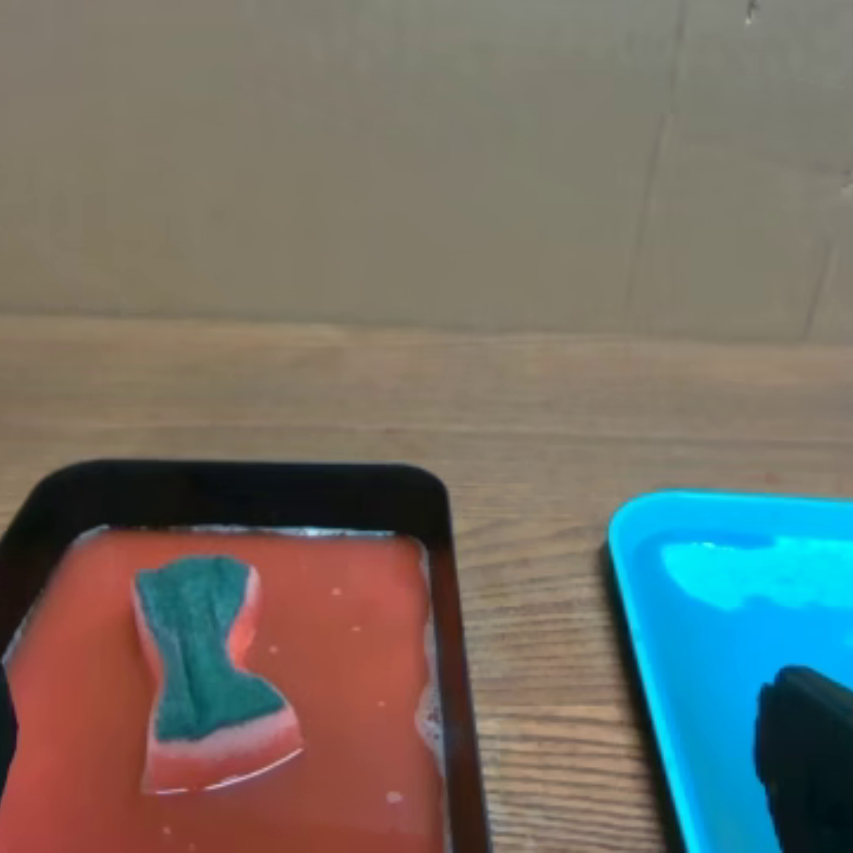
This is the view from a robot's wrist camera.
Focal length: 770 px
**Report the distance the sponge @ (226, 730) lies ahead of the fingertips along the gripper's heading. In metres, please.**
0.111 metres

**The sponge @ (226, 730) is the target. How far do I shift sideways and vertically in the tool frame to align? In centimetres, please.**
left 5.3 centimetres, then down 12.6 centimetres

